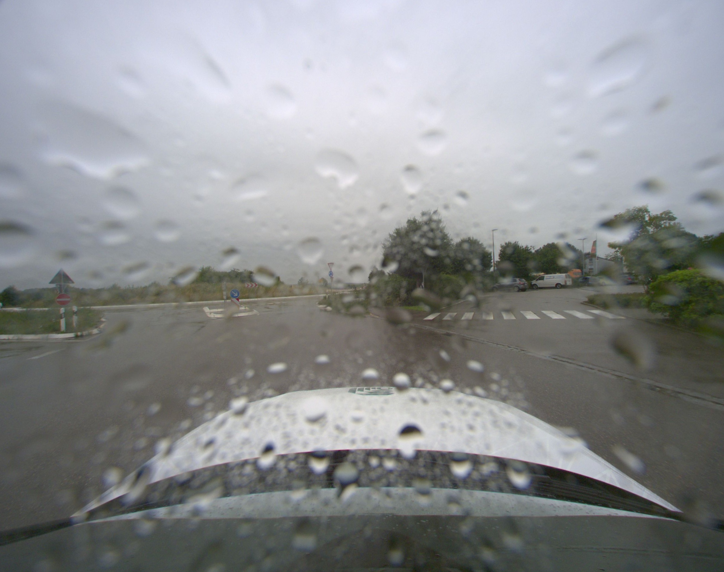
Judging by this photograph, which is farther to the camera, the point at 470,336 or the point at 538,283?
the point at 538,283

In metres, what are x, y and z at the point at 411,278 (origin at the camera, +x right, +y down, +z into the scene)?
(3.11, -0.42, 18.98)

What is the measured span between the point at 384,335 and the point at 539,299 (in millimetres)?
13316

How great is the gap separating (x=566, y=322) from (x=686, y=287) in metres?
2.76

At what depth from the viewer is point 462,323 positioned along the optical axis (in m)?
10.0

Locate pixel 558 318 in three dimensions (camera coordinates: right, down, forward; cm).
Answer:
(672, 119, 949)

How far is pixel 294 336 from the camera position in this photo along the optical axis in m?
8.84

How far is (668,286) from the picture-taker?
7.34 m

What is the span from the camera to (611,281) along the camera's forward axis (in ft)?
126

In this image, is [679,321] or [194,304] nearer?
[679,321]

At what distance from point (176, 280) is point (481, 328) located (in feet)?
172

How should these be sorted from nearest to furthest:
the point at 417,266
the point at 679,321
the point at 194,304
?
the point at 679,321, the point at 417,266, the point at 194,304

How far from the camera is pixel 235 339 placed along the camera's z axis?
872cm

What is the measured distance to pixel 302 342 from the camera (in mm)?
7795

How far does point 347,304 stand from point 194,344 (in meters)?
10.2

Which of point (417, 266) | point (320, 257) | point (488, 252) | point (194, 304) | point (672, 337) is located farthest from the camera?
point (488, 252)

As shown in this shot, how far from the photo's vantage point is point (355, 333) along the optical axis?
9.17m

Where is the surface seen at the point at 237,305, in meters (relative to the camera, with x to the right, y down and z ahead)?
(-8.56, 1.39, 17.82)

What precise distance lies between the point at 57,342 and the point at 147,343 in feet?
15.9

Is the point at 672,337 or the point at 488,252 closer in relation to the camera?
the point at 672,337

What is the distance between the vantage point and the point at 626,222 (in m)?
11.9

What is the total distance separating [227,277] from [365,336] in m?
47.5

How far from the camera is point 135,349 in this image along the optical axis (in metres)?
8.17
